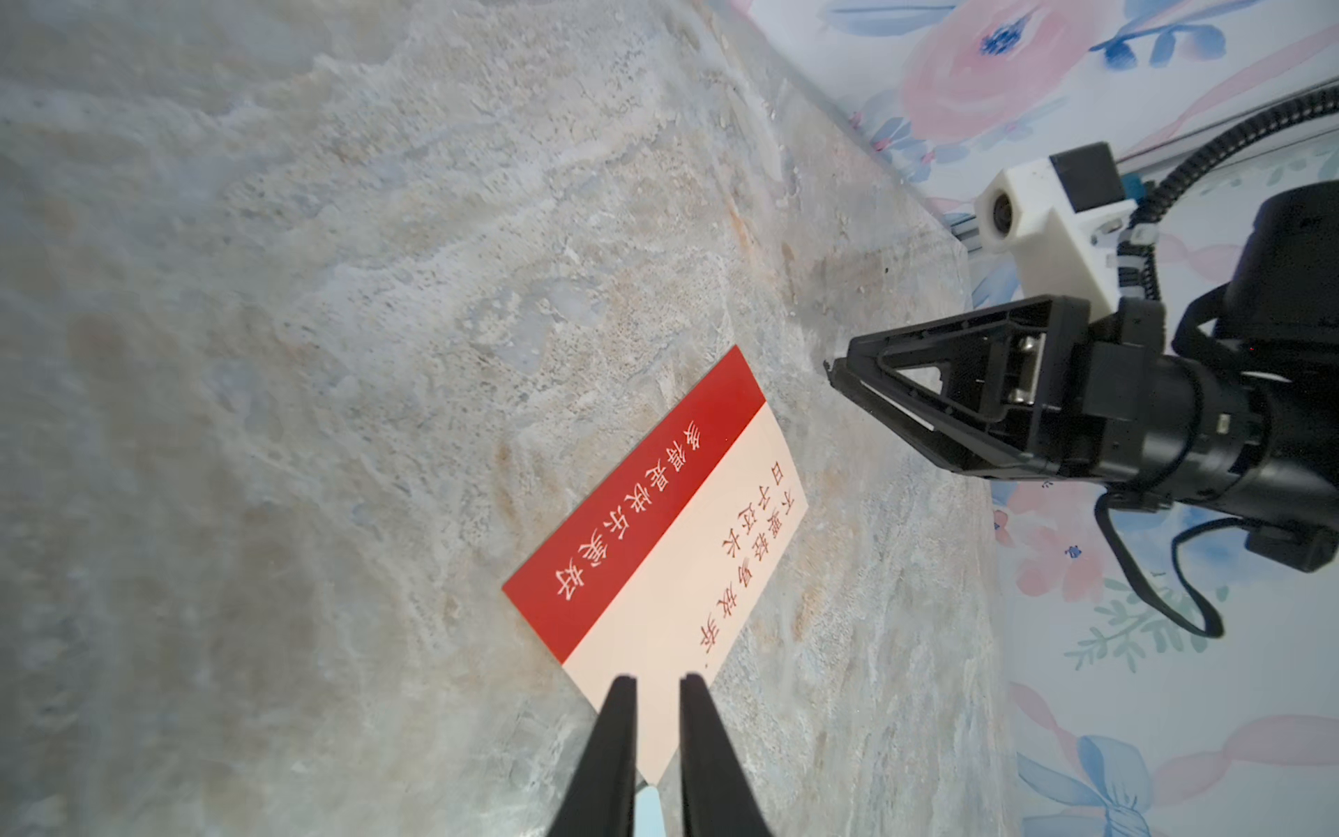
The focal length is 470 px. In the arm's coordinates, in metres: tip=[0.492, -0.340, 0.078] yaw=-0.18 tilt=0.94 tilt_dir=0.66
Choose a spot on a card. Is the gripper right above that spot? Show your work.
Card: pixel (673, 522)
Going straight down, the gripper lands at: (522, 635)
Gap right in the picture ≈ 0.062 m
Gap up in the picture ≈ 0.030 m
Picture right, in the arm's axes = (cos(yaw), sin(yaw)) = (cos(-0.18), sin(-0.18)) = (0.984, -0.179)
Picture up, in the arm's axes = (-sin(yaw), cos(yaw)) = (0.179, 0.984)
Move = gap right × picture right + gap up × picture up = 0.062 × (0.984, -0.179) + 0.030 × (0.179, 0.984) = (0.066, 0.018) m
Target = tip + move = (0.492, -0.340) + (0.066, 0.018) = (0.558, -0.322) m
Length of the move = √(0.066² + 0.018²) = 0.068 m
Lined up (within 0.02 m)? 0.068 ≥ 0.02, so no
